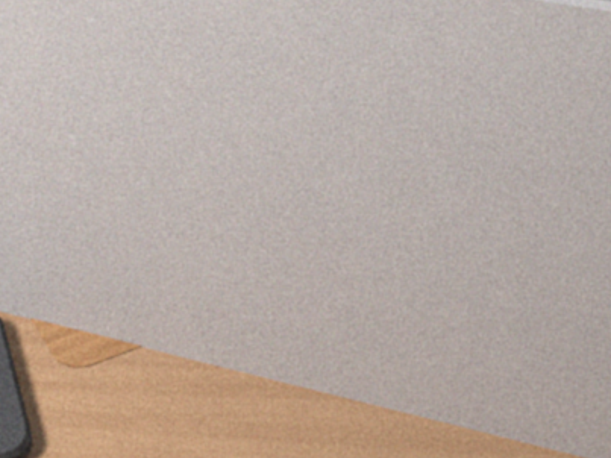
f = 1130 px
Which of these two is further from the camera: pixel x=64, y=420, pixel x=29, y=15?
pixel x=64, y=420

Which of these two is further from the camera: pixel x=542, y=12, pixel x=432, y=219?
pixel x=432, y=219

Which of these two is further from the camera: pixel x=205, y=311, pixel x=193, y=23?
pixel x=205, y=311

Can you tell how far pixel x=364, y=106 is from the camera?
roughly 13.4 inches

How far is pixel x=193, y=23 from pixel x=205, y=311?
roughly 4.7 inches

